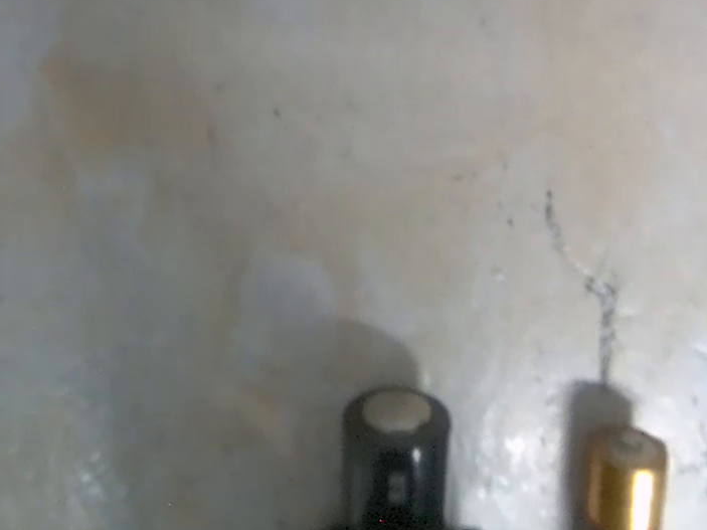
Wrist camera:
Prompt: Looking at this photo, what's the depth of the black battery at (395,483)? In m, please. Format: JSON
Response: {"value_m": 0.084}

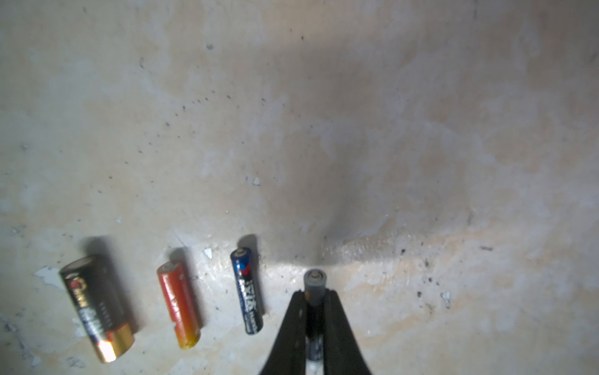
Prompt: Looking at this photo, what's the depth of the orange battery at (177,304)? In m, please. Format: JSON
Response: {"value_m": 0.102}

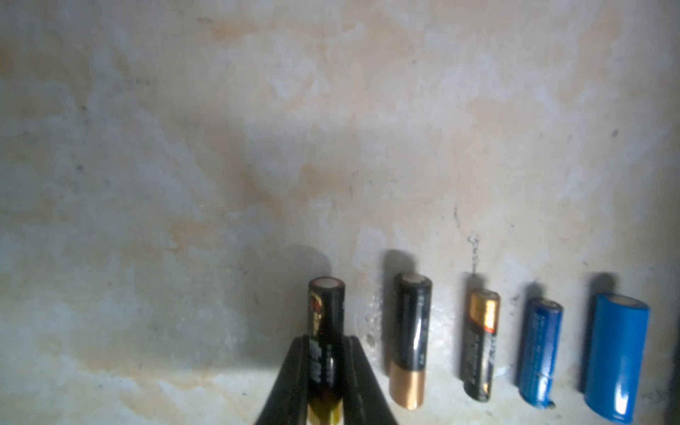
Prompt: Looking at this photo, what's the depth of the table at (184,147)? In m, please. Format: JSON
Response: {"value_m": 0.089}

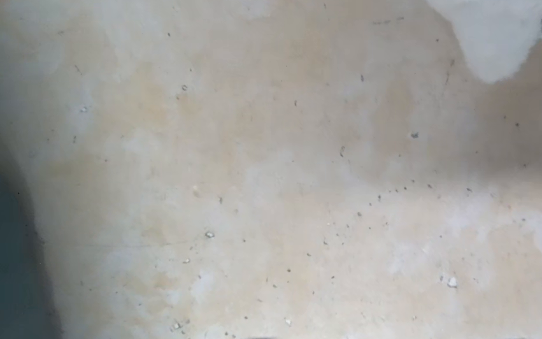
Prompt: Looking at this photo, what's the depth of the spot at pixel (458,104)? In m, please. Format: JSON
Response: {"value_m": 0.153}

